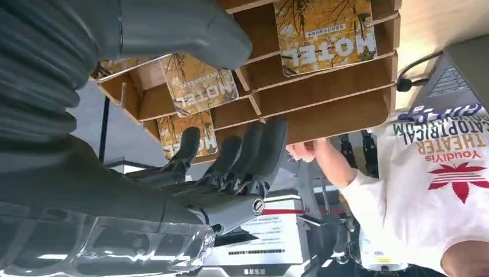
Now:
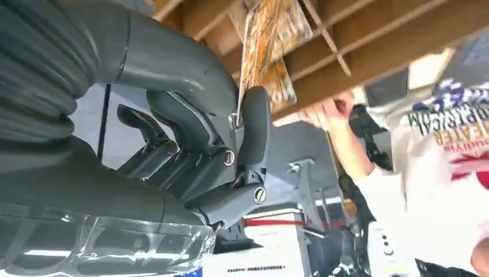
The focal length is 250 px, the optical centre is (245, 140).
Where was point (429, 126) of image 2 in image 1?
[413, 136]
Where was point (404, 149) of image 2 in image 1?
[388, 157]
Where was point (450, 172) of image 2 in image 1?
[428, 181]
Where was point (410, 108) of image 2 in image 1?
[396, 118]
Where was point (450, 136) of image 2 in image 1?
[432, 146]
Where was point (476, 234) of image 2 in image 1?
[446, 240]
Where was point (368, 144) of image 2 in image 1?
[365, 138]
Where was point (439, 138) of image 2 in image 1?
[421, 147]
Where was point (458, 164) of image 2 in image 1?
[437, 174]
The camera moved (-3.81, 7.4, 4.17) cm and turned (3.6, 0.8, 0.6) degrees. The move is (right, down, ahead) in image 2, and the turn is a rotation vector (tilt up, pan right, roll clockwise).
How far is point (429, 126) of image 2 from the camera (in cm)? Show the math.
Match in image 1: (413, 136)
Lens distortion: small
Without the rotation = (413, 136) rotated by (-3.6, -0.8, -0.6) degrees = (408, 150)
Shift in y = 150 - 126 = 24 px
Pixels from centre = 150 - 140 = 10 px
Depth = (focal length * move down - pixels from centre * move ahead) / shift = (250 * 7.4 - 10 * 4.17) / 24 = (1850 - 41.7) / 24 = 1808.3 / 24 = 75.3 cm
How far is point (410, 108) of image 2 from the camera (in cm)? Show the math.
Match in image 1: (396, 118)
Lens distortion: small
Without the rotation = (396, 118) rotated by (-3.6, -0.8, -0.6) degrees = (391, 132)
Shift in y = 132 - 108 = 24 px
Pixels from centre = 132 - 140 = -8 px
Depth = (focal length * move down - pixels from centre * move ahead) / shift = (250 * 7.4 - (-8) * 4.17) / 24 = (1850 - (-33.36)) / 24 = 1883.36 / 24 = 78.5 cm
